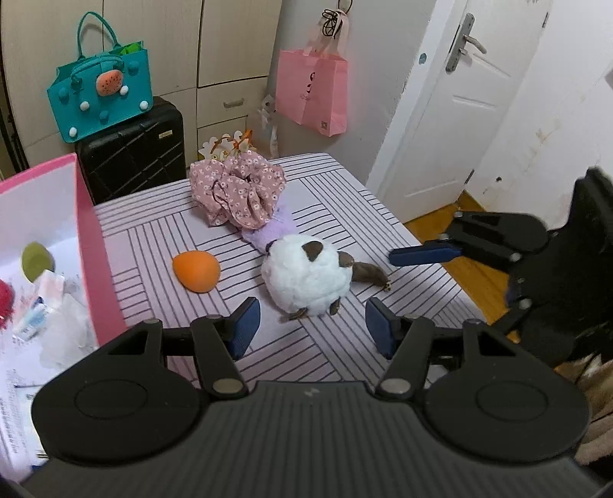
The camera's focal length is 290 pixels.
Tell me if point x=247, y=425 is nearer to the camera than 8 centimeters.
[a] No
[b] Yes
[b]
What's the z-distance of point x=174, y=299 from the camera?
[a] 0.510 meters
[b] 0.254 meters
[b]
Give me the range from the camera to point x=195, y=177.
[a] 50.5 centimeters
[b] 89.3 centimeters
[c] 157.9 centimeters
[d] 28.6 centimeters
[d]
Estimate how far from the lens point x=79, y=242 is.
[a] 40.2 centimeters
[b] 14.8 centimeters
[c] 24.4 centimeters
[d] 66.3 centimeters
[b]
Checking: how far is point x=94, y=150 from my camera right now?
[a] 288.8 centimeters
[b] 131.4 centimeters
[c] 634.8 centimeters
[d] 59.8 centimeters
[d]
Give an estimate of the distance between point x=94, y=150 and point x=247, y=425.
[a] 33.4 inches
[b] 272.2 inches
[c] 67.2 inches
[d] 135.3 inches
[a]
